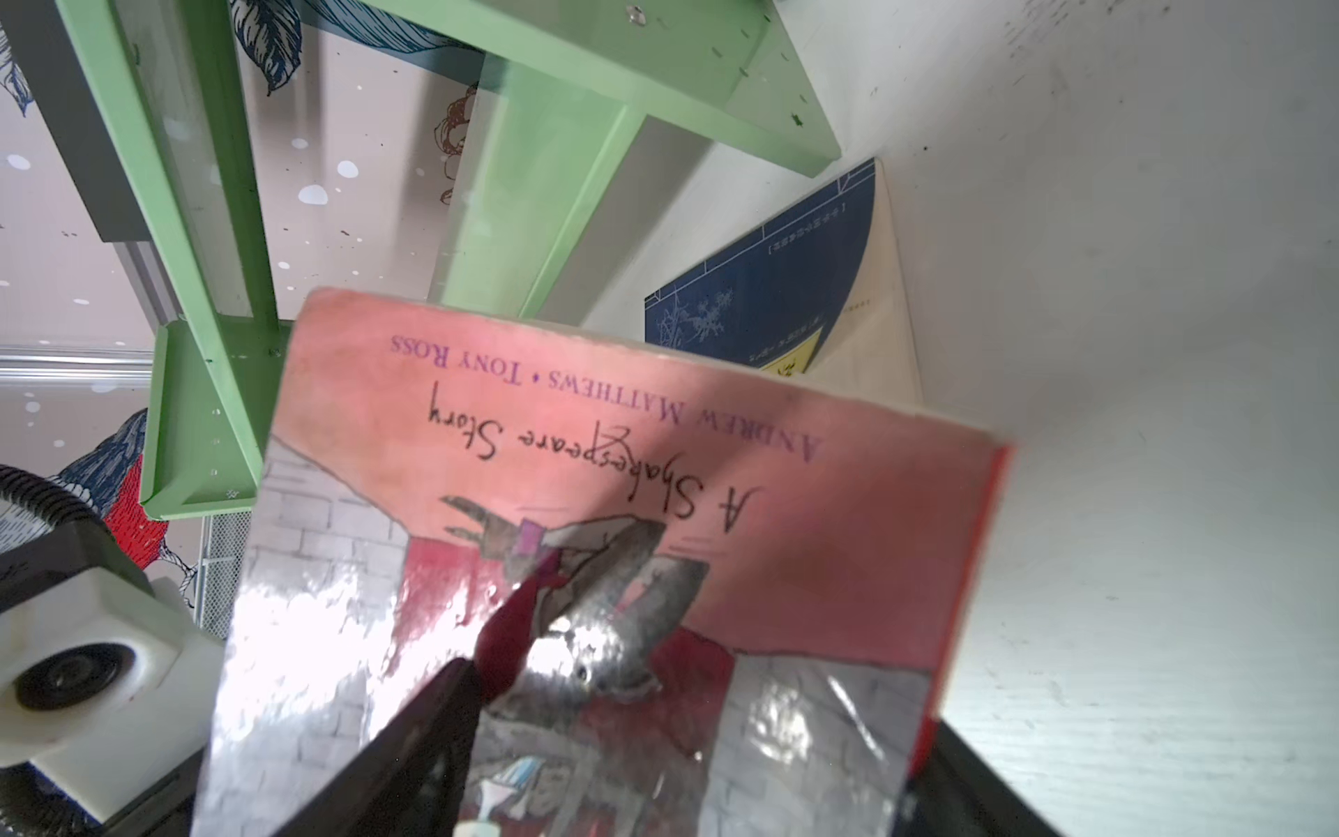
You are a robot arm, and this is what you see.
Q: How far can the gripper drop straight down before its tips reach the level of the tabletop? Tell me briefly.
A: The drop is 16.9cm.
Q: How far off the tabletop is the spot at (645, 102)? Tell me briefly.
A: It's 12.0cm up.
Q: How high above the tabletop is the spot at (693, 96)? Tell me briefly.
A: It's 10.1cm up.
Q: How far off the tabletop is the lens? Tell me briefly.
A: The camera is at 22.4cm.
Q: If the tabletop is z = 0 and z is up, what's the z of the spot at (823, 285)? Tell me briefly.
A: Its height is 1.7cm.
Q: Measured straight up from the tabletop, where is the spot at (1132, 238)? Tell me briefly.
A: It's 0.0cm up.
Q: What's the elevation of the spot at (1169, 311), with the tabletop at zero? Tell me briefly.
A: It's 0.0cm up.
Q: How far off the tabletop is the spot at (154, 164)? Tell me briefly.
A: Its height is 26.9cm.
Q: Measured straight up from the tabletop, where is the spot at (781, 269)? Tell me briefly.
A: It's 1.6cm up.
